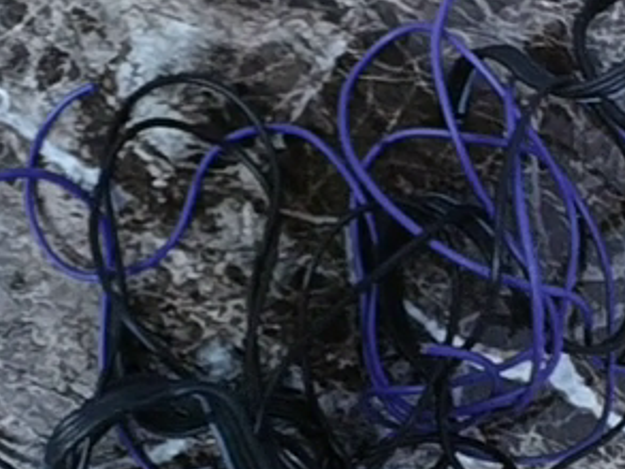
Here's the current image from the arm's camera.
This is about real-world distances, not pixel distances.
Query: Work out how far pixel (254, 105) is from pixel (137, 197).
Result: Approximately 32 mm.
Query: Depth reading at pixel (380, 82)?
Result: Approximately 160 mm.
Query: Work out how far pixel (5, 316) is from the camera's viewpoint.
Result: Approximately 153 mm.
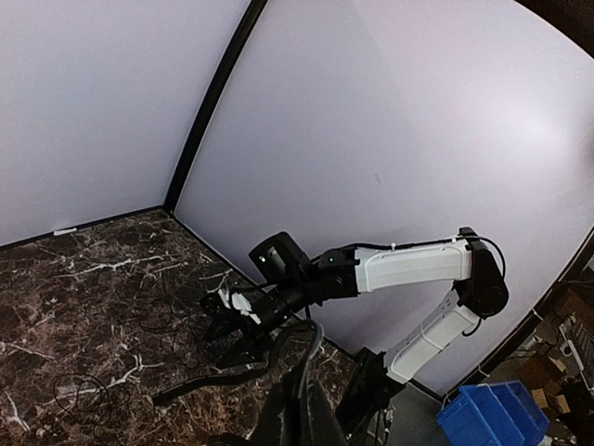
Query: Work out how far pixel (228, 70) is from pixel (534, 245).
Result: Approximately 891 mm.
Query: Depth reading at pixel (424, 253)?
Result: Approximately 434 mm.
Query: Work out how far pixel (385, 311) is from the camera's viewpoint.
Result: Approximately 763 mm.
